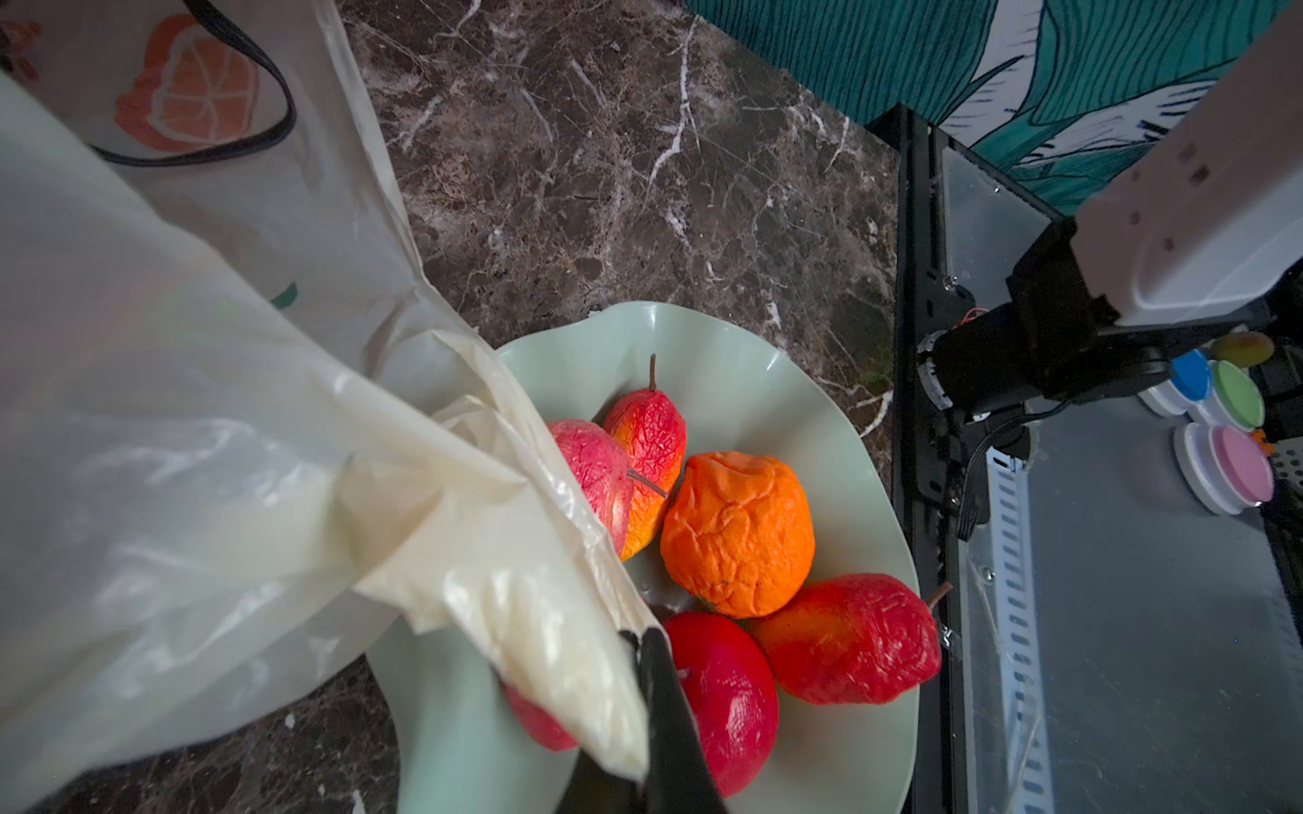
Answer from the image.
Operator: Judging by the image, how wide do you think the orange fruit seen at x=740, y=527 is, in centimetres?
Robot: About 6.3 centimetres.
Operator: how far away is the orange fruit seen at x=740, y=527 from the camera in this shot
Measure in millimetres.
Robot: About 187 millimetres.
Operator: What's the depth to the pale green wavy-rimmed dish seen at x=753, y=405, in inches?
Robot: About 9.3 inches.
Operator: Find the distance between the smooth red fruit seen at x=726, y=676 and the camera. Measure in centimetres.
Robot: About 17.4 centimetres.
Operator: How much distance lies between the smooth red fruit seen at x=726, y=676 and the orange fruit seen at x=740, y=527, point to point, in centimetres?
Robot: About 5.2 centimetres.
